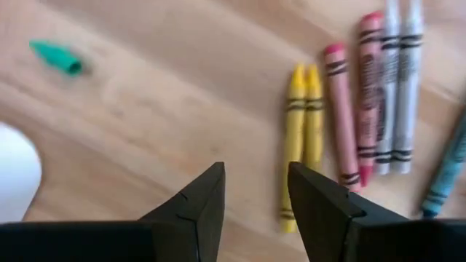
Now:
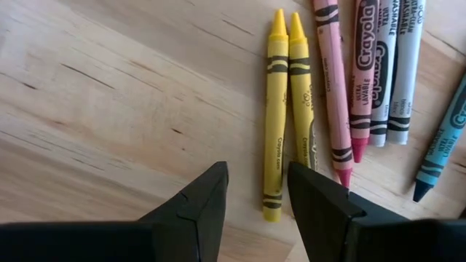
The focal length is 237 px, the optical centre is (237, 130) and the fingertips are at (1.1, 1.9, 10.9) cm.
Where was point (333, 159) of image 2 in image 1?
[343, 182]
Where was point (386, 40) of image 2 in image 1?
[384, 87]
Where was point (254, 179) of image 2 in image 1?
[275, 195]
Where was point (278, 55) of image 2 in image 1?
[297, 97]
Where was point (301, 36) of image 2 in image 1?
[316, 82]
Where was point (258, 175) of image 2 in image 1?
[278, 191]
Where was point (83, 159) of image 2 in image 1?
[145, 168]
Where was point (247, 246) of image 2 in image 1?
[267, 252]
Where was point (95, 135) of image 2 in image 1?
[155, 150]
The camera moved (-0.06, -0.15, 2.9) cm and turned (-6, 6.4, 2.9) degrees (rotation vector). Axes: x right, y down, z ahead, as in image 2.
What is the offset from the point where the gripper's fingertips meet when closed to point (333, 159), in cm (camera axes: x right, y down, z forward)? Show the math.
Same point in image 1: (343, 182)
Lens distortion: small
Corrected for the turn = (343, 182) rotated by (6, -6.4, -2.9) degrees = (313, 150)
Parallax in x = 313 - 333 = -20 px
Pixels from centre = 313 - 237 = 76 px
Depth = (focal length * move right - pixels from centre * move ahead) / parallax = (237 * (-0.06) - 76 * 2.9) / (-20) = (-14.22 - 220.4) / (-20) = -234.62 / (-20) = 11.7 cm
Right of the camera = (x - centre x) * depth / focal length = (333 - 237) * 11.7 / 237 = 4.7 cm
Down from the camera = (y - centre y) * depth / focal length = (159 - 130) * 11.7 / 237 = 1.4 cm
From the fingertips = (right, down, depth) - fingertips = (4.7, 1.4, 11.7) - (1.1, 1.9, 10.9) = (3.6, -0.5, 0.8) cm
Is that point where the fingertips would close? maybe
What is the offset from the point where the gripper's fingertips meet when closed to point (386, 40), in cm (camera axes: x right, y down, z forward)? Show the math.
Same point in image 1: (384, 87)
Lens distortion: small
Corrected for the turn = (384, 87) rotated by (6, -6.4, -2.9) degrees = (350, 58)
Parallax in x = 350 - 386 = -36 px
Pixels from centre = 350 - 237 = 113 px
Depth = (focal length * move right - pixels from centre * move ahead) / parallax = (237 * (-0.06) - 113 * 2.9) / (-36) = (-14.22 - 327.7) / (-36) = -341.92 / (-36) = 9.5 cm
Right of the camera = (x - centre x) * depth / focal length = (386 - 237) * 9.5 / 237 = 6.0 cm
Down from the camera = (y - centre y) * depth / focal length = (40 - 130) * 9.5 / 237 = -3.6 cm
From the fingertips = (right, down, depth) - fingertips = (6.0, -3.6, 9.5) - (1.1, 1.9, 10.9) = (4.9, -5.5, -1.4) cm
Is that point where the fingertips would close? no
